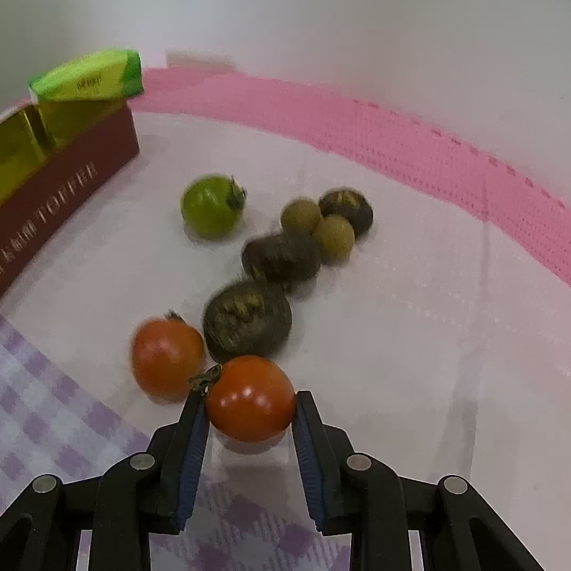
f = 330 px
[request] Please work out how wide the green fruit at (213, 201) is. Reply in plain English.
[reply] It's about 3.7 centimeters across.
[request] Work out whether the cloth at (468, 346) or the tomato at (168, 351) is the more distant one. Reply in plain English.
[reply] The cloth sits farther back.
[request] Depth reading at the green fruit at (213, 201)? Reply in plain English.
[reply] 17.2 centimeters from the camera.
